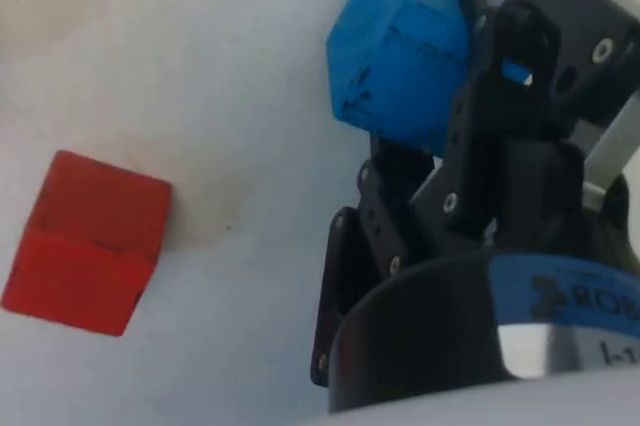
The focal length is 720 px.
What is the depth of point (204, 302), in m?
0.365
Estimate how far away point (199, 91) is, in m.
0.291
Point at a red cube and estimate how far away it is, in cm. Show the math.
Location: (94, 230)
Endpoints: (65, 323), (116, 168)
Apparent span = sqrt((116 - 65)**2 + (323 - 168)**2) = 163 px
Physical span ~ 6.5 cm
Depth = focal length * physical span / apparent span = 720 * 6.5 / 163 = 28.7 cm
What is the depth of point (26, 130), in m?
0.295
